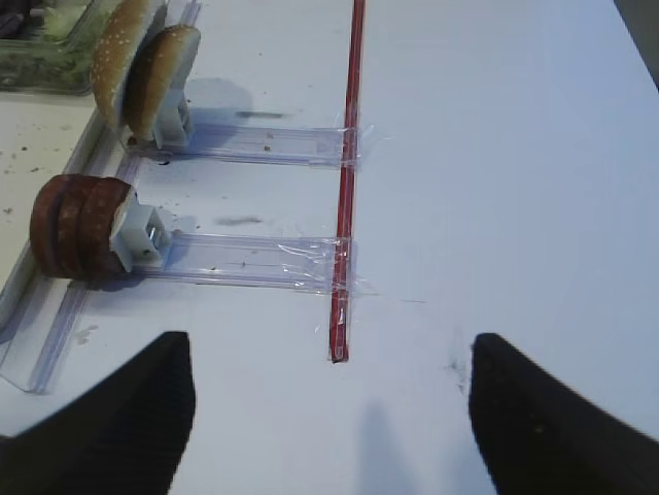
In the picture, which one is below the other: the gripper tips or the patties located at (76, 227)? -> the gripper tips
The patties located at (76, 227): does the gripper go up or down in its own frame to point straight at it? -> down
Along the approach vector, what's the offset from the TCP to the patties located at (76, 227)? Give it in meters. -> 0.163m
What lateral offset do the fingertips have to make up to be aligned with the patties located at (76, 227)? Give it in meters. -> 0.140m to the left
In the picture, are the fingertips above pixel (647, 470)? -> yes
